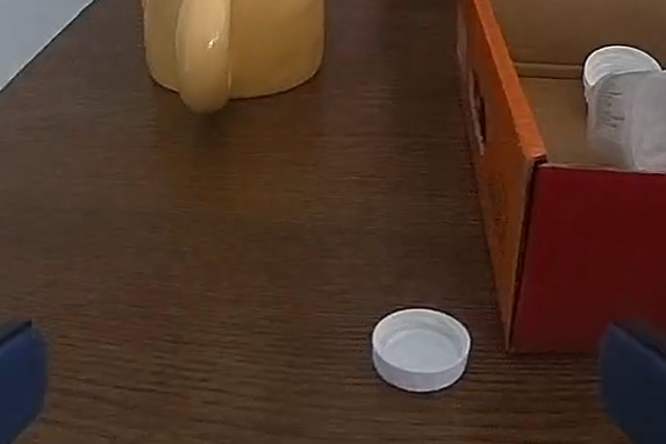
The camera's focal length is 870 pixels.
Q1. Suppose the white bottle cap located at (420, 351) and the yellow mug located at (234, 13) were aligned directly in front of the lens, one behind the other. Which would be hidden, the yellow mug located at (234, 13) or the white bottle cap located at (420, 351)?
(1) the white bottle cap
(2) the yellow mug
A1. 2

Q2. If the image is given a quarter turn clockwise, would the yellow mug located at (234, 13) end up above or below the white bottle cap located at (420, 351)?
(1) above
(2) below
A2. 1

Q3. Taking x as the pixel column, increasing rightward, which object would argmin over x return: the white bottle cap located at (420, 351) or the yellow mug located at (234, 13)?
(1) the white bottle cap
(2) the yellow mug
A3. 2

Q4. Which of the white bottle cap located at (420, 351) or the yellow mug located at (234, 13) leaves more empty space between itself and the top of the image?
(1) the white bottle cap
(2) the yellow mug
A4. 1

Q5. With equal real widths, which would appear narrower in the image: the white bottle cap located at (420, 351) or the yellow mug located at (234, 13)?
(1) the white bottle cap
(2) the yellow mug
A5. 2

